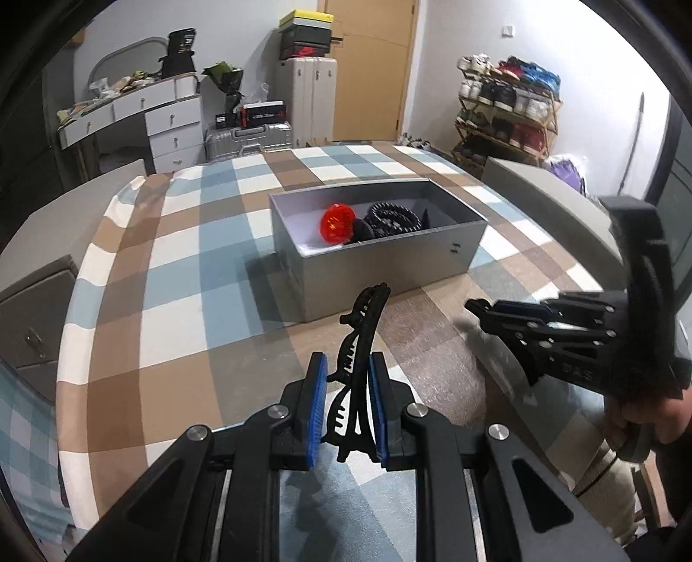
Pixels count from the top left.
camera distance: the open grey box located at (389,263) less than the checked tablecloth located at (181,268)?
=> yes
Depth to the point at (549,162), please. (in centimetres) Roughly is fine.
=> Somewhere near 100 cm.
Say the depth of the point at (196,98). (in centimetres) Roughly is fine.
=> Somewhere near 100 cm.
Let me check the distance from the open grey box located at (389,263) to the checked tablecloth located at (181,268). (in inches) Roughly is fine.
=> That's roughly 8 in.
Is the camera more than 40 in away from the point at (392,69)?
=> yes
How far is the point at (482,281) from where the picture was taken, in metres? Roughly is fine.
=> The camera is 0.26 m from the point at (482,281).
